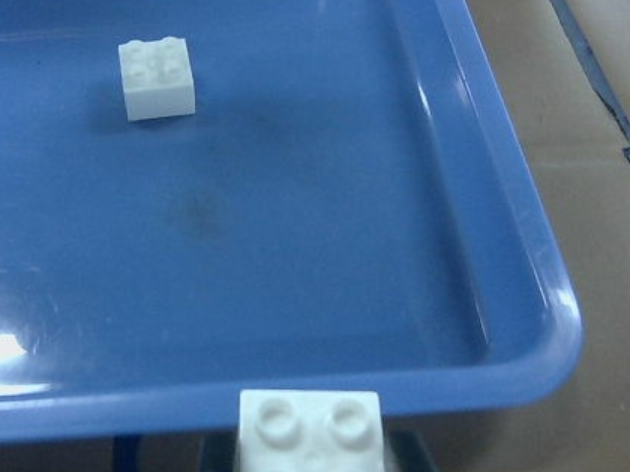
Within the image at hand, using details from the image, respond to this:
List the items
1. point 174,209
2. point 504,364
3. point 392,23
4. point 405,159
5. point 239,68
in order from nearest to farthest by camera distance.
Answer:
point 504,364 < point 174,209 < point 405,159 < point 239,68 < point 392,23

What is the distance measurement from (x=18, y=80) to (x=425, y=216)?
206 mm

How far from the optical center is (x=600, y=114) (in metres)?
0.359

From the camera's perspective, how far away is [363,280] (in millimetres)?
289

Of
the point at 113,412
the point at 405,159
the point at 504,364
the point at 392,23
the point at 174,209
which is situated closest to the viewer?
the point at 113,412

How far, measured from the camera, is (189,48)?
0.355m

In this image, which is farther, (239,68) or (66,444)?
(239,68)

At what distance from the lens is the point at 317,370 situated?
265mm

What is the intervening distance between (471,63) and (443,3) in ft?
0.141

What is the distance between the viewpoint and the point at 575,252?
1.017ft

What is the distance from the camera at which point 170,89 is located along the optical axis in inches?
12.30

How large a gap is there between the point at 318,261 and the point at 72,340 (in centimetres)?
10.3

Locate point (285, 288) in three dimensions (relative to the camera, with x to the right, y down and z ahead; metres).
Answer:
(-0.012, 0.021, 0.283)

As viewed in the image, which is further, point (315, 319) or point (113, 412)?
point (315, 319)

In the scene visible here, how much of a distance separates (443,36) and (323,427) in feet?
0.785

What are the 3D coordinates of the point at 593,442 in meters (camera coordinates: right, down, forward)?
(0.101, 0.075, 0.263)

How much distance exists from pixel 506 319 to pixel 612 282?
0.207 ft

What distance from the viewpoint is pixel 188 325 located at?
269mm

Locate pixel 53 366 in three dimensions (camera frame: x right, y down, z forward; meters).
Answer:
(-0.097, 0.049, 0.254)

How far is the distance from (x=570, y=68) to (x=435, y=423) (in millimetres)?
215

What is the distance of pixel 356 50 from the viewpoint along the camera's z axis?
367 millimetres

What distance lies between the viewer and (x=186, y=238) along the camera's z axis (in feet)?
0.954

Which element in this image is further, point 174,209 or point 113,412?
point 174,209
